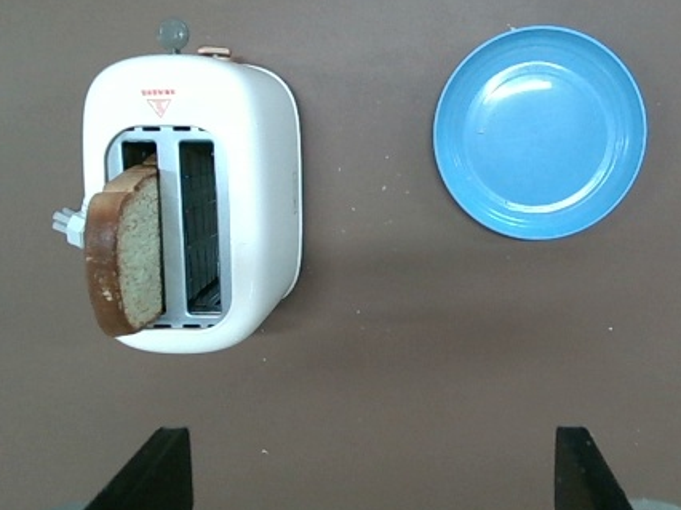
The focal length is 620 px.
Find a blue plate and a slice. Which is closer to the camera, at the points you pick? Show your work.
Blue plate: at (542, 119), depth ≈ 59.0 cm
Slice: at (123, 215), depth ≈ 38.9 cm
Depths: 38.9 < 59.0
Answer: slice
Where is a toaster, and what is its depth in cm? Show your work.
Location: (215, 119)
Opposite edges: (178, 48), (178, 352)
Size in pixels = 352 - 48 = 304 px
Physical size ≈ 22.4 cm
Depth = focal length × physical size / size in pixels = 620 × 22.4 / 304 = 45.7 cm
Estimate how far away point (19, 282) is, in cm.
62.0
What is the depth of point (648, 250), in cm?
61.7
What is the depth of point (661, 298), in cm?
62.4
